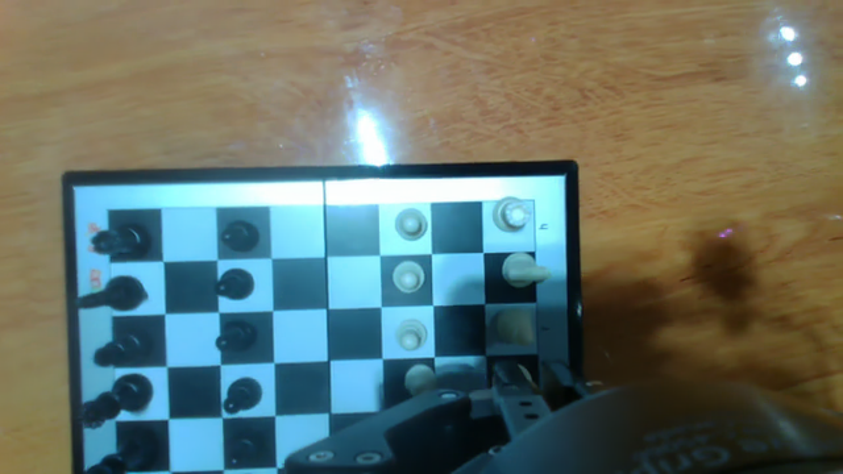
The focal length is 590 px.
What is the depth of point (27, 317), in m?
0.27
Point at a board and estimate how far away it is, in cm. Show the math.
Location: (326, 308)
Endpoints: (69, 325), (577, 314)
Size in the image = √((577 - 69)² + (325 - 314)²) = 508 px
Actual size ≈ 21.8 cm
Depth = focal length × actual size / size in the image = 590 × 21.8 / 508 = 25.3 cm
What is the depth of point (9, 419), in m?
0.27
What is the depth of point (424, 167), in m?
0.26
